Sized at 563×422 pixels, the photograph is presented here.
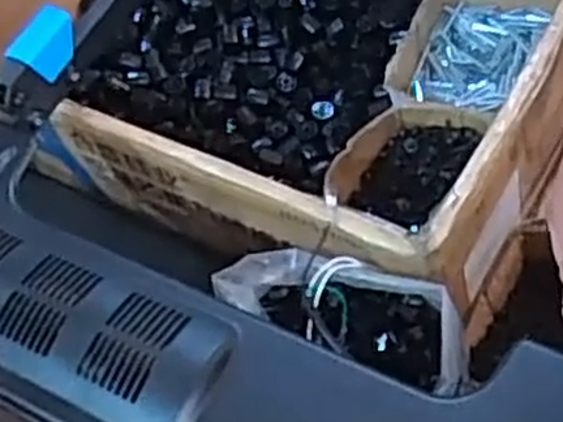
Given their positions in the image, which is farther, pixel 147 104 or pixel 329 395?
pixel 147 104

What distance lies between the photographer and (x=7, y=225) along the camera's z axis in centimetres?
67.2

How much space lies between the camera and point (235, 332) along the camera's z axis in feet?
1.972

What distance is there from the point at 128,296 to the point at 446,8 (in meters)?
0.466

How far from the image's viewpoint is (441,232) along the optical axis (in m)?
0.664

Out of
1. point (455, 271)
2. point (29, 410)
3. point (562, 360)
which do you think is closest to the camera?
point (562, 360)

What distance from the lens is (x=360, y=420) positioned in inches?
21.94

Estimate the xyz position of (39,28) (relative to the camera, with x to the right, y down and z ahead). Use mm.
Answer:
(-183, -140, 747)

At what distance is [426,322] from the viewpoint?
0.685 metres

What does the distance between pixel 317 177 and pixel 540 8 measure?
0.877 feet

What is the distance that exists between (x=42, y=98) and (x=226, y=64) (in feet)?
0.778

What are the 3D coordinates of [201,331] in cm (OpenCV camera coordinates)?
(-4.8, 7.4, 59.9)

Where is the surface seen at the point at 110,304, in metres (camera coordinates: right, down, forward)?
(-0.107, 0.058, 0.621)

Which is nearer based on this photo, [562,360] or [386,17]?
[562,360]

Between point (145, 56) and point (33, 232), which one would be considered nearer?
point (33, 232)

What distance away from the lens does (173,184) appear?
0.786 m

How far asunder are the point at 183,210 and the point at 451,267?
0.248m

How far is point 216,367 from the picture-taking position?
59.5 cm

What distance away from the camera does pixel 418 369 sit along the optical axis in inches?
26.52

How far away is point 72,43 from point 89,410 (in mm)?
300

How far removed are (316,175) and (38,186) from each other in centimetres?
28.4

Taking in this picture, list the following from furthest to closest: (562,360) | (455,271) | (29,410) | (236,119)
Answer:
(236,119)
(455,271)
(29,410)
(562,360)

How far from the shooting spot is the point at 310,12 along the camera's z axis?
95.2cm
